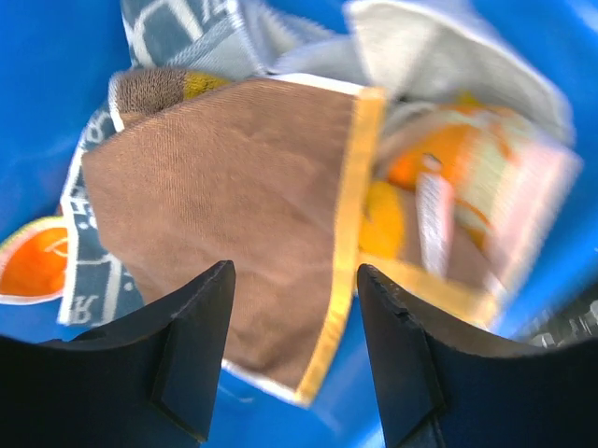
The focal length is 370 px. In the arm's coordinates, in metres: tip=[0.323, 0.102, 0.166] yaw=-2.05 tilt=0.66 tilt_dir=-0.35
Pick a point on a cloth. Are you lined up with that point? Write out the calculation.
Cloth: pixel (210, 181)
Where the gripper would land if lowered vertically: (310, 228)
Error right in the picture ≈ -0.061 m
Error up in the picture ≈ 0.029 m
Picture right, in the arm's axes = (cos(yaw), sin(yaw)) = (cos(-2.05), sin(-2.05)) = (-0.461, -0.887)
Picture up, in the arm's axes = (-sin(yaw), cos(yaw)) = (0.887, -0.461)
Move = error right * picture right + error up * picture up = -0.061 * (-0.461, -0.887) + 0.029 * (0.887, -0.461) = (0.054, 0.041) m
Target = tip + move = (0.323, 0.102) + (0.054, 0.041) = (0.377, 0.143) m
Distance to move = sqrt(0.054^2 + 0.041^2) = 0.068 m
Lined up (within 0.02 m)? 0.068 >= 0.02, so no
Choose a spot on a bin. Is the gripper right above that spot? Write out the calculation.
Bin: pixel (63, 47)
Where the gripper would land if lowered vertically: (310, 228)
Error right in the picture ≈ -0.142 m
Error up in the picture ≈ 0.104 m
Picture right, in the arm's axes = (cos(yaw), sin(yaw)) = (cos(-2.05), sin(-2.05)) = (-0.461, -0.887)
Picture up, in the arm's axes = (-sin(yaw), cos(yaw)) = (0.887, -0.461)
Move = error right * picture right + error up * picture up = -0.142 * (-0.461, -0.887) + 0.104 * (0.887, -0.461) = (0.158, 0.078) m
Target = tip + move = (0.323, 0.102) + (0.158, 0.078) = (0.481, 0.180) m
Distance to move = sqrt(0.158^2 + 0.078^2) = 0.176 m
Lined up (within 0.02 m)? 0.176 >= 0.02, so no
